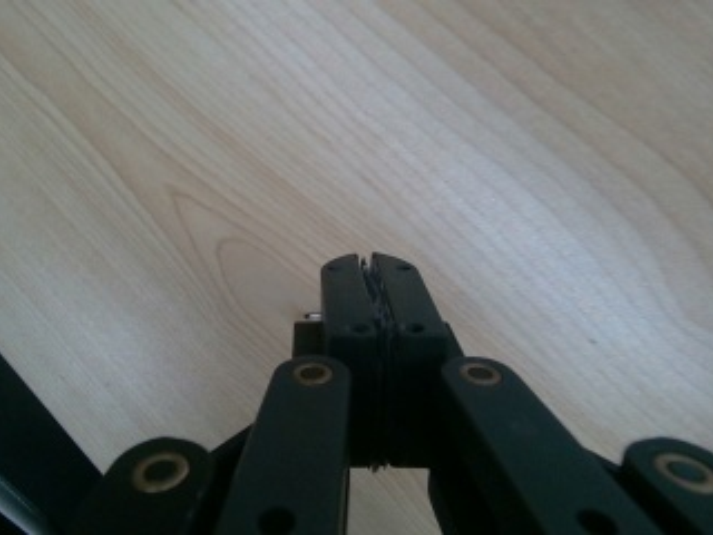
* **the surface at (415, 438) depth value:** 8.4 centimeters
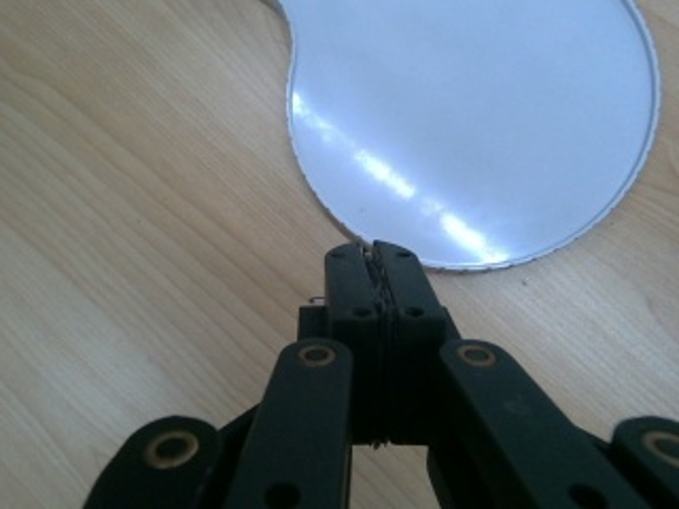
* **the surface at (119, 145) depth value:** 24.9 centimeters
